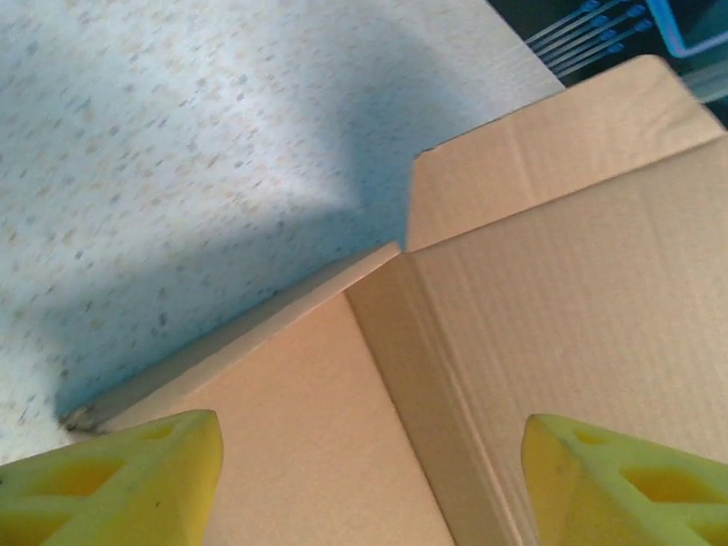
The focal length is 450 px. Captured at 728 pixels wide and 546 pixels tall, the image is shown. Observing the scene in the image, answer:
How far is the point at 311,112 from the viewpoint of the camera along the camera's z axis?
0.934 ft

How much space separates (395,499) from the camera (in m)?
0.275

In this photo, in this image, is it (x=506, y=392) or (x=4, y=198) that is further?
(x=506, y=392)

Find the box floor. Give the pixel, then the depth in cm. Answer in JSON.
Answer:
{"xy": [307, 446], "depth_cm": 23.6}

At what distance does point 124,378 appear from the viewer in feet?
0.588

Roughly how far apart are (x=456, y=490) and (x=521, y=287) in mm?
145

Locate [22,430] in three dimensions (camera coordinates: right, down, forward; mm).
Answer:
(-118, 54, 153)

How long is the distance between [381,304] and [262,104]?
0.441ft

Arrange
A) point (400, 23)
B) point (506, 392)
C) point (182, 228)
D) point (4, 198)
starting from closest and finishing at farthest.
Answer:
1. point (4, 198)
2. point (182, 228)
3. point (506, 392)
4. point (400, 23)

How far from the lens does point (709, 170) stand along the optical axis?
19.4 cm

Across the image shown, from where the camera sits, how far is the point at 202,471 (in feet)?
0.279

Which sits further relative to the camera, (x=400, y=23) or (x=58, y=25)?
(x=400, y=23)

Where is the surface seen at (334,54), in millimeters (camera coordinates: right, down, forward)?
(-21, -153, 312)

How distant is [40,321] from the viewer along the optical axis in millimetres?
163

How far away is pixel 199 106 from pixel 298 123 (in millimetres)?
65

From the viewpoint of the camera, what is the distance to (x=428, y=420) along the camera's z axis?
27.5 centimetres

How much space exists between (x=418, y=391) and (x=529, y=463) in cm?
18.5

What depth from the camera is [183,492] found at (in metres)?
0.077
